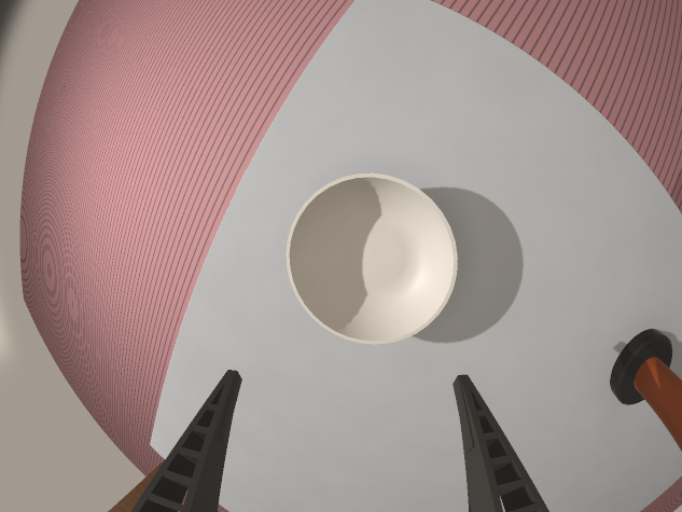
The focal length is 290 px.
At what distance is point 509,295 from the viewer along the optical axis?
231 millimetres

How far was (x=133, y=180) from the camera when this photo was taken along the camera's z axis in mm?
1460

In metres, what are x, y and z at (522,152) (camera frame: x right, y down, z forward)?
(0.153, -0.087, 0.205)

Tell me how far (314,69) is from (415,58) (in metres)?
0.10

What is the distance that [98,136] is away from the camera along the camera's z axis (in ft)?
5.00

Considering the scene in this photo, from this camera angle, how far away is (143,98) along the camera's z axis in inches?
52.64

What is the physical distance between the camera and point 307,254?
254 mm

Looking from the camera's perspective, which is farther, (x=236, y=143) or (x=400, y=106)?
(x=236, y=143)

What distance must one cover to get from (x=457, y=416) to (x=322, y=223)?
24.4 cm

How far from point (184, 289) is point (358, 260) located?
150.8 centimetres

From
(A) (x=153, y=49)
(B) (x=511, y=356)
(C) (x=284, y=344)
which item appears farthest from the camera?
(A) (x=153, y=49)

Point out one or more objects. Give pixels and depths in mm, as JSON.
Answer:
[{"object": "bowl", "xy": [372, 259], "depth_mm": 256}]

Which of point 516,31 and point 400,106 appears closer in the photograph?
point 400,106

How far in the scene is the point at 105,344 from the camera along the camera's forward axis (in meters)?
1.96

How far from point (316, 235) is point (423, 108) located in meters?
0.14

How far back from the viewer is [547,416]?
236 millimetres

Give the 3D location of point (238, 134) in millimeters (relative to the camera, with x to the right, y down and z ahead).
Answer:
(-465, -553, 1201)

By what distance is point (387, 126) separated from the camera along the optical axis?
0.766ft
